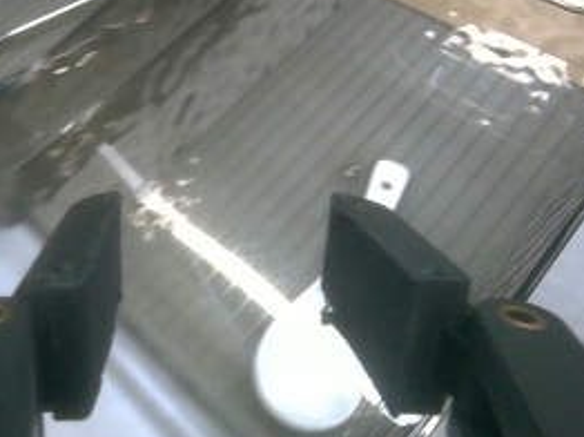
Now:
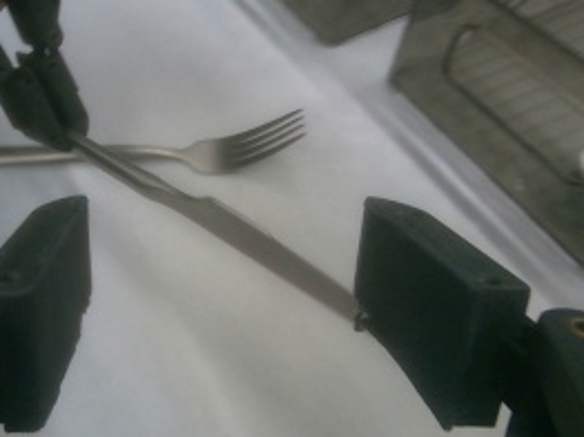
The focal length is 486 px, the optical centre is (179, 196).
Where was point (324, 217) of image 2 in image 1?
out of view
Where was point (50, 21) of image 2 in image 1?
moved
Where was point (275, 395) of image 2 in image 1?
out of view
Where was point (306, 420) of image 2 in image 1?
out of view
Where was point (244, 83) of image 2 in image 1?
out of view
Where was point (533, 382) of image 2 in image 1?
on the gripper
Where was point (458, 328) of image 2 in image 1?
on the gripper
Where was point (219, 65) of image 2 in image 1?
out of view
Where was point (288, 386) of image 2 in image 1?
out of view
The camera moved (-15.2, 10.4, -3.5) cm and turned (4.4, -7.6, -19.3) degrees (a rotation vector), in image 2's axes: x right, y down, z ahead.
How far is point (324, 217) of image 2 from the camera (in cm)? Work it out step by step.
In image 1: out of view, so can't triangulate
Estimated depth ≈ 23.3 cm
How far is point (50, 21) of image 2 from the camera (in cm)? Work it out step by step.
In image 1: it moved, so can't triangulate
Estimated depth ≈ 20.1 cm
